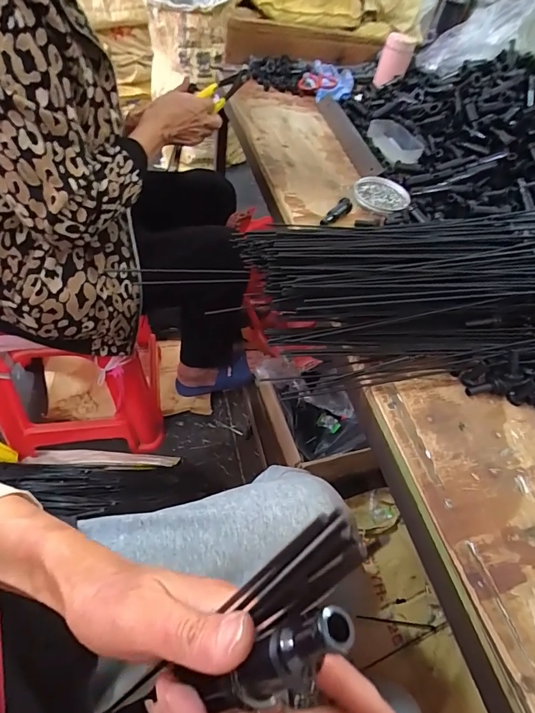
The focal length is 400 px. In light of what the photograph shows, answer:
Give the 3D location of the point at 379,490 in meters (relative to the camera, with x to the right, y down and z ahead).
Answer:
(0.302, 0.360, 1.088)

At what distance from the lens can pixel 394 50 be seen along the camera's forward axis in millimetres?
901

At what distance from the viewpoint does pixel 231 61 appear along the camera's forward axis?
95.9 centimetres

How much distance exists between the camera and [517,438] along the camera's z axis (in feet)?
1.367

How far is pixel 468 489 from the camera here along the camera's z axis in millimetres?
374

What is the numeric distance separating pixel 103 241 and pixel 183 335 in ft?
2.284

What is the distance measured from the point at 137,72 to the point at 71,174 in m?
1.775

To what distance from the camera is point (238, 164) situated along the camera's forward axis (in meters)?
2.028

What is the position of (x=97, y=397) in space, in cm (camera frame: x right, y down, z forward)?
(-48.3, 11.5, 114.7)

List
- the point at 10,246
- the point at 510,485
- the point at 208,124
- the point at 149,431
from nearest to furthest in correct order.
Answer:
the point at 510,485, the point at 10,246, the point at 208,124, the point at 149,431

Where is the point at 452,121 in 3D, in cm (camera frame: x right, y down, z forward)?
(33.7, -42.7, 73.6)

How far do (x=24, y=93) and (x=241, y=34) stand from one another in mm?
646

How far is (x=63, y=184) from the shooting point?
1.661 feet

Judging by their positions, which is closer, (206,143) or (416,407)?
(416,407)

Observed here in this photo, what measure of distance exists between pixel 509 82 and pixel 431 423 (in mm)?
703

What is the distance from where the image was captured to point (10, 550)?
0.245m

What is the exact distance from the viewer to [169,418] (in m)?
1.168

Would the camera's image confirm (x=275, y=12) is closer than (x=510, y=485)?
No

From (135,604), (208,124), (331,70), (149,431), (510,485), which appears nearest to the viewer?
(135,604)

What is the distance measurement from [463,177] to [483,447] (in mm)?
492

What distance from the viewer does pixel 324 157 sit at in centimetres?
74.0

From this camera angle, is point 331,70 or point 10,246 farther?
point 331,70

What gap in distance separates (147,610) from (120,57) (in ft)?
7.543
